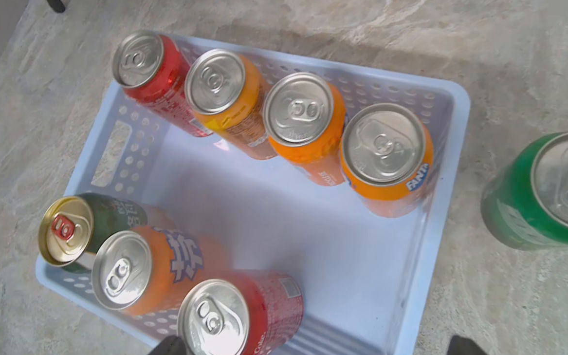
please estimate depth for the spot at pixel x=265, y=138 Answer: 31.7cm
Checking: how far is the spot at pixel x=423, y=346 from the spot at pixel x=378, y=66? Answer: 26.0cm
Find out if the spot at pixel x=448, y=53 is farther than 70cm from the camera
(Y/N) Answer: N
Pick the nearer of the spot at pixel x=378, y=66 and the spot at pixel x=423, y=346. Answer: the spot at pixel x=423, y=346
Estimate the distance from the camera to the spot at pixel x=226, y=250. Answer: 36.3cm
